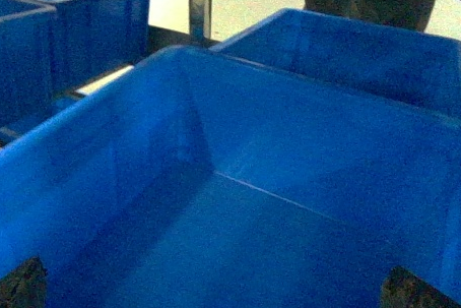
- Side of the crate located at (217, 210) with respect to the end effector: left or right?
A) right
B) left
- A)
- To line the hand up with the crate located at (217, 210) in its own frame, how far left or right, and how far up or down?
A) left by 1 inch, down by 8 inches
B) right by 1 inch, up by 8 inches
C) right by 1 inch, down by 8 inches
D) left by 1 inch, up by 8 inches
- C)
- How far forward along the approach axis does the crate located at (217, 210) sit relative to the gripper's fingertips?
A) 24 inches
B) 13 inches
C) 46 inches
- B)
